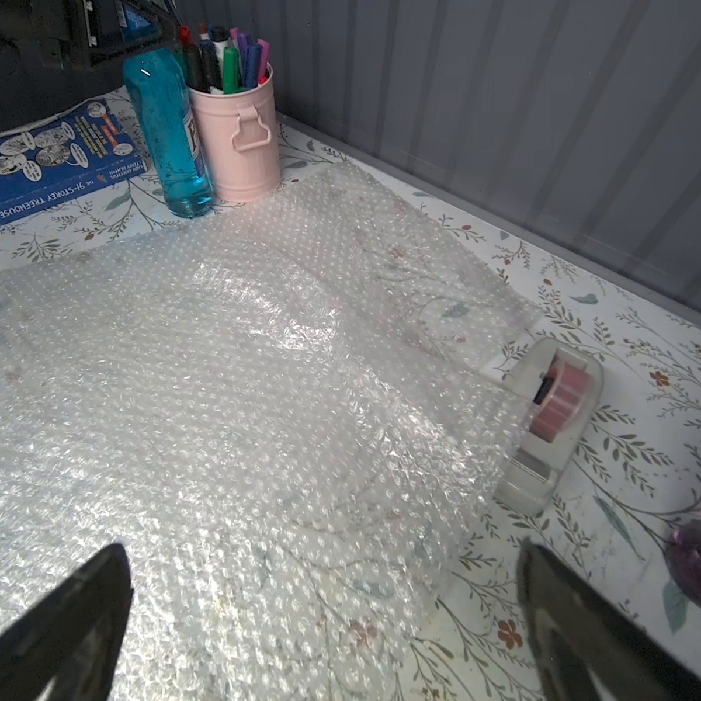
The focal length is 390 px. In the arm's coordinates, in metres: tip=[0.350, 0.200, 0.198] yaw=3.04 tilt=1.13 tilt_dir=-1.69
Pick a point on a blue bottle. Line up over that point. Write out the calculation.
Blue bottle: pixel (153, 74)
Going straight down, the gripper lands at: (319, 633)
Error right in the image ≈ -0.155 m
Error up in the image ≈ 0.360 m
Image right, in the arm's axes = (cos(yaw), sin(yaw)) = (cos(3.04), sin(3.04)) = (-0.995, 0.101)
Image up, in the arm's axes = (-sin(yaw), cos(yaw)) = (-0.101, -0.995)
Move = error right × image right + error up × image up = -0.155 × (-0.995, 0.101) + 0.360 × (-0.101, -0.995) = (0.118, -0.374) m
Target = tip + move = (0.350, 0.200) + (0.118, -0.374) = (0.468, -0.174) m
Length of the move = √(0.118² + (-0.374)²) = 0.392 m
Lined up already (within 0.02 m)? 0.392 ≥ 0.02, so no
